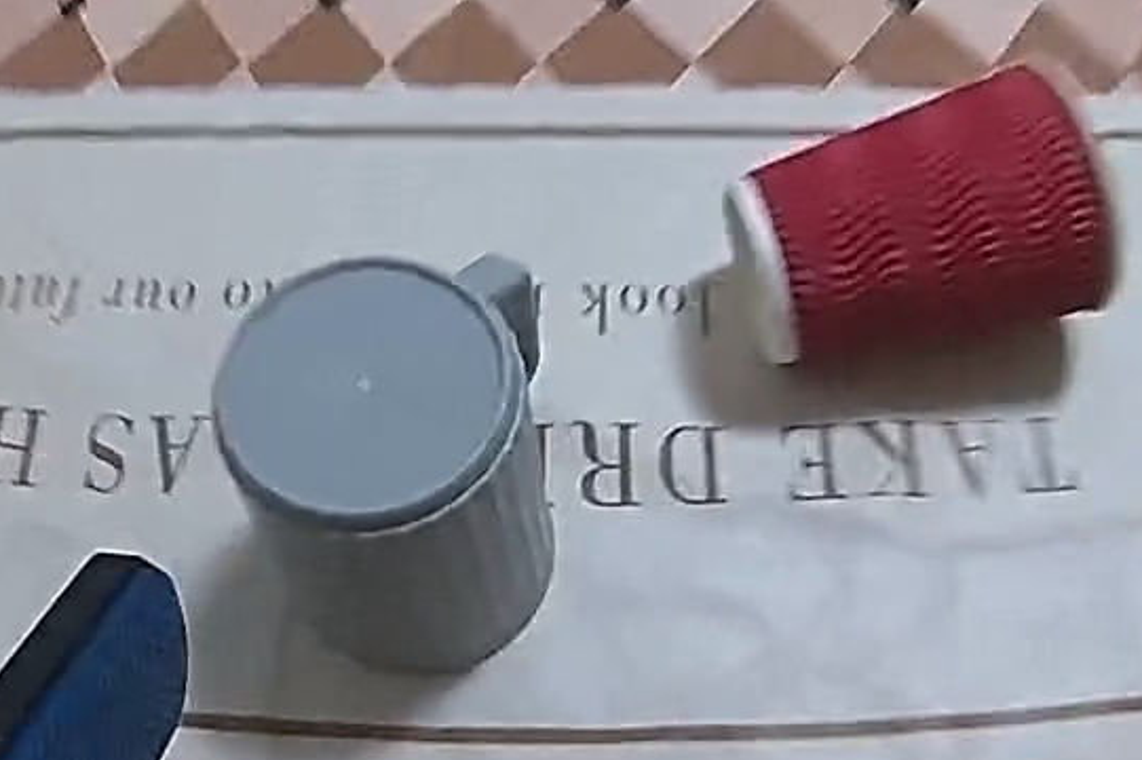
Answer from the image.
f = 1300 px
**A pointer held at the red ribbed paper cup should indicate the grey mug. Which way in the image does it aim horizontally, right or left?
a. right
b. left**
b. left

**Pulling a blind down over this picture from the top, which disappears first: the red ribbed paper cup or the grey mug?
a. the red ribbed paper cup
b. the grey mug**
a. the red ribbed paper cup

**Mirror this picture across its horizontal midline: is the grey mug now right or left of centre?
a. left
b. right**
a. left

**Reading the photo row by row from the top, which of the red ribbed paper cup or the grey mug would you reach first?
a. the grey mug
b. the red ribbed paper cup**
b. the red ribbed paper cup

